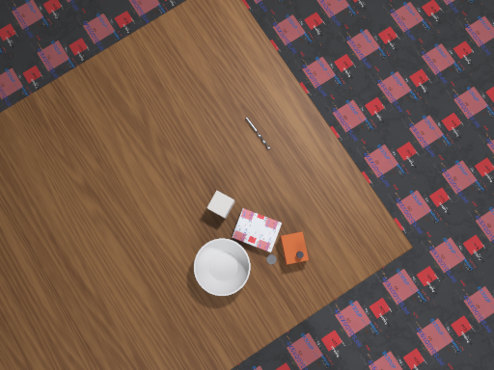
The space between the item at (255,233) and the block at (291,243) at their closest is 0.3 in.
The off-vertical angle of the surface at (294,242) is 90 deg.
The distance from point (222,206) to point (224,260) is 4.8 in.
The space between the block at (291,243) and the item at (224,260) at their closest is 3.0 in.
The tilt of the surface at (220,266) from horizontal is 0 deg.
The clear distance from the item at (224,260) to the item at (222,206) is 1.7 in.
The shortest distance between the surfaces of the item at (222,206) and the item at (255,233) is 0.9 in.
